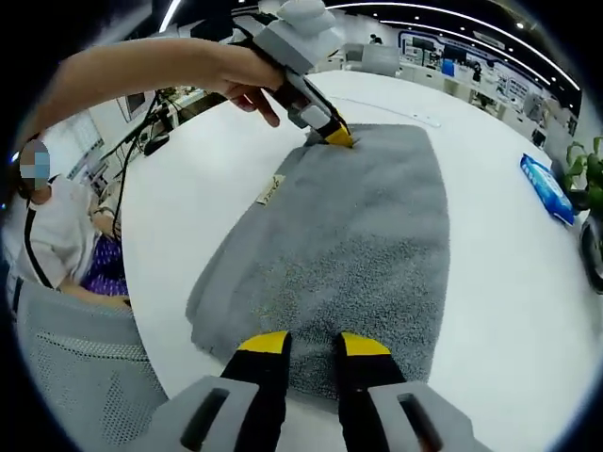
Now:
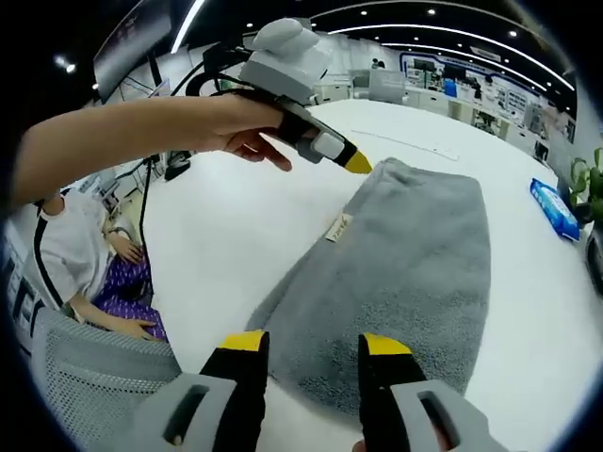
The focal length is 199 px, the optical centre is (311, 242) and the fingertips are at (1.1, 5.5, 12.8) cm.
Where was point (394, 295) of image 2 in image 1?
[332, 253]
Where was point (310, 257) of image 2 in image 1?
[242, 222]
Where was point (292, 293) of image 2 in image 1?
[226, 261]
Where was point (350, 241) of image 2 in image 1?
[281, 201]
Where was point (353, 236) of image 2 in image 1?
[285, 196]
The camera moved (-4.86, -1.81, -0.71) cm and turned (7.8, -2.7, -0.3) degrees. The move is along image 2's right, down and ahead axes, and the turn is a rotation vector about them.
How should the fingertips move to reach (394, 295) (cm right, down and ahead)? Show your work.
In image 1: (332, 253)
Lens distortion: too large to triangulate
Estimated depth ≈ 15.3 cm
Right of the camera ≈ 7.0 cm
Down from the camera ≈ 4.5 cm
From the fingertips = (right, down, depth) − fingertips = (7.0, 4.5, 15.3) − (1.1, 5.5, 12.8) = (5.9, -1.0, 2.5) cm
Between the fingers? no
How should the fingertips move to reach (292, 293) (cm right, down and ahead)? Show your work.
In image 1: (226, 261)
Lens distortion: small
Corrected for the turn = (226, 261) rotated by (-7.8, 2.7, 0.3) degrees = (235, 288)
Disparity in x = 235 − 292 = -57 px
Pixels from centre = 235 − 311 = -76 px
Depth = (focal length × move right − pixels from centre × move ahead) ÷ disparity = (199 × (-4.86) − (-76) × (-0.71)) ÷ (-57) = (-967.14 − 53.96) ÷ (-57) = -1021.1 ÷ (-57) = 17.9 cm
Right of the camera = (x − centre x) × depth ÷ focal length = (292 − 311) × 17.9 ÷ 199 = -1.7 cm
Down from the camera = (y − centre y) × depth ÷ focal length = (293 − 242) × 17.9 ÷ 199 = 4.6 cm
From the fingertips = (right, down, depth) − fingertips = (-1.7, 4.6, 17.9) − (1.1, 5.5, 12.8) = (-2.8, -0.9, 5.1) cm
Between the fingers? no
